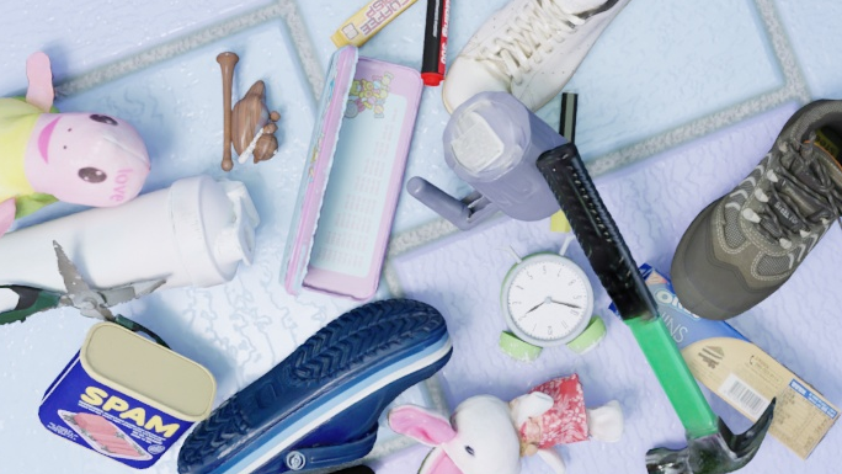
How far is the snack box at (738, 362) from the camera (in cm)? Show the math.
Opposite edges: (640, 268), (838, 416)
Real size ~ 21.4 cm
Size in pixels = sqrt((838 - 640)**2 + (416 - 268)**2) = 247 px
Focal length ~ 1130 px
Distance = focal length * real size / size in pixels = 1130 * 21.4 / 247 = 97.9 cm
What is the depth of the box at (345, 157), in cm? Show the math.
Opposite edges: (378, 60), (327, 294)
Real size ~ 20.3 cm
Size in pixels = sqrt((378 - 327)**2 + (294 - 60)**2) = 239 px
Distance = focal length * real size / size in pixels = 1130 * 20.3 / 239 = 96.0 cm
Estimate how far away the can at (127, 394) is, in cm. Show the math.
Opposite edges: (64, 367), (190, 429)
Real size ~ 11.6 cm
Size in pixels = sqrt((190 - 64)**2 + (429 - 367)**2) = 140 px
Distance = focal length * real size / size in pixels = 1130 * 11.6 / 140 = 93.6 cm
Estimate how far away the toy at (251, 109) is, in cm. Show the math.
Opposite edges: (225, 51), (229, 172)
Real size ~ 10.4 cm
Size in pixels = sqrt((229 - 225)**2 + (172 - 51)**2) = 121 px
Distance = focal length * real size / size in pixels = 1130 * 10.4 / 121 = 97.1 cm
